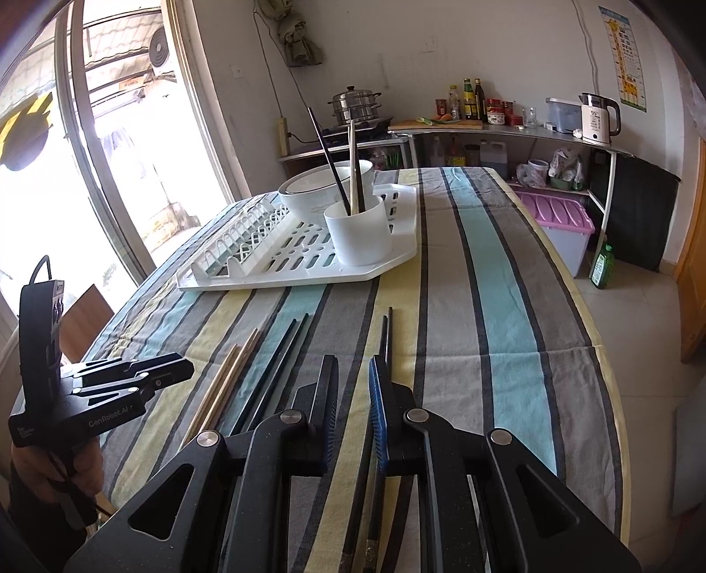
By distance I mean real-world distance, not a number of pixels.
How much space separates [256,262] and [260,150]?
1.174 meters

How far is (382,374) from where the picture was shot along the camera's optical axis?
0.341ft

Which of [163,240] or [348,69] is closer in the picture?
[348,69]

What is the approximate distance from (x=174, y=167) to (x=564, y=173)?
333.9 centimetres

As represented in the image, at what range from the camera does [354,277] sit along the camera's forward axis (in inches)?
10.91

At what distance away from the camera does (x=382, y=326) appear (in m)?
0.240

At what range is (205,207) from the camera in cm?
258.5

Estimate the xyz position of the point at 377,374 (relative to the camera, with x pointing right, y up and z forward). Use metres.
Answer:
(0.010, -0.031, 0.104)

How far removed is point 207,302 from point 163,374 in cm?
18.4

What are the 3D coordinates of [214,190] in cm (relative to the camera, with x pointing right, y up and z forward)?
(-75.7, 58.3, 128.8)

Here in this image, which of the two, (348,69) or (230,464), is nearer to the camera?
(230,464)

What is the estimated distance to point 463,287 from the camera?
0.837 feet

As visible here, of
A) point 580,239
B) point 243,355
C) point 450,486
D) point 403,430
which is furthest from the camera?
point 580,239

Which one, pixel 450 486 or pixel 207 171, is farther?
pixel 207 171

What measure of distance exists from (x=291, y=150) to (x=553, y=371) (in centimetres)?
161.9

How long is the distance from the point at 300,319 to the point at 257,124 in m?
1.364

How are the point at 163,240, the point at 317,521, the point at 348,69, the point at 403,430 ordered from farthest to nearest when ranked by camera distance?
the point at 163,240 > the point at 348,69 > the point at 317,521 > the point at 403,430

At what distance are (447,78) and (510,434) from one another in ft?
5.587

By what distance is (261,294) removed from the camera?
323 mm

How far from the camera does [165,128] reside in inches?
74.77

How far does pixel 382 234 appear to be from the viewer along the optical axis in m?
0.286

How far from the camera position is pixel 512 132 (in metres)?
0.858

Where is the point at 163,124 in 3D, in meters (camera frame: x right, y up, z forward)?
(-1.934, 1.769, 1.882)
